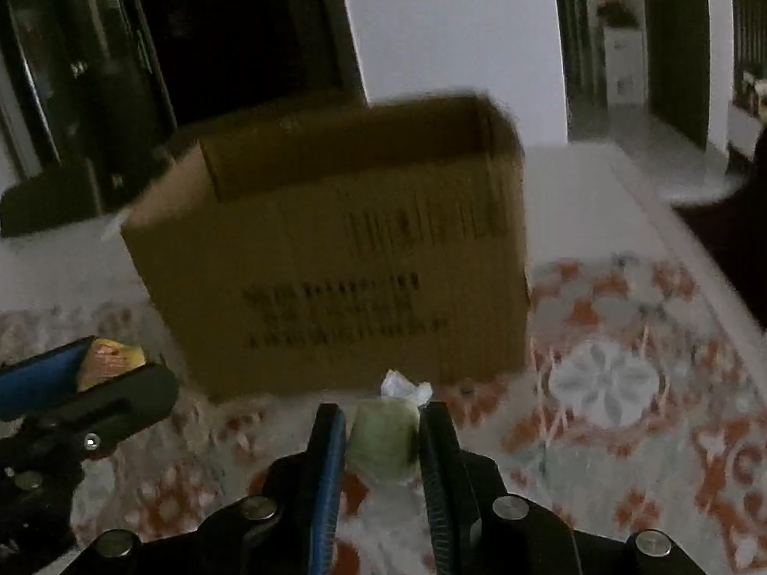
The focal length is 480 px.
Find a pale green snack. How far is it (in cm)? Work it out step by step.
Location: (380, 441)
Opposite edges: (380, 480), (385, 397)
Size in the image = sqrt((385 - 380)^2 + (480 - 397)^2) = 83 px
Real size ≈ 2.2 cm
Depth = focal length * real size / size in the image = 480 * 2.2 / 83 = 12.7 cm
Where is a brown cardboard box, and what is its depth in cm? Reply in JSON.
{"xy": [341, 246], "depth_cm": 24.4}
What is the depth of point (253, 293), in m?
0.265
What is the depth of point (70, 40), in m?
1.366
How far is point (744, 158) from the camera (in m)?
1.748
